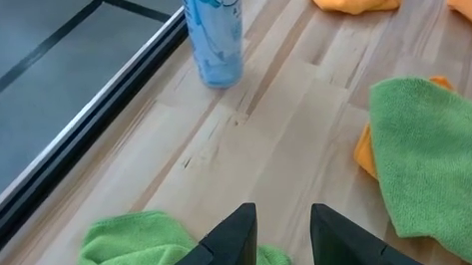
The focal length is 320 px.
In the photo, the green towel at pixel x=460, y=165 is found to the right of the gripper.
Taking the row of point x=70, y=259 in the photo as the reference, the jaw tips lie above it.
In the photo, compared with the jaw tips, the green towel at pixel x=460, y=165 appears higher.
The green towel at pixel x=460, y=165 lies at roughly 28.6 centimetres from the camera.
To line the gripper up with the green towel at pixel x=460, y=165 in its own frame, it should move 17.0 centimetres right and 4.4 centimetres down.
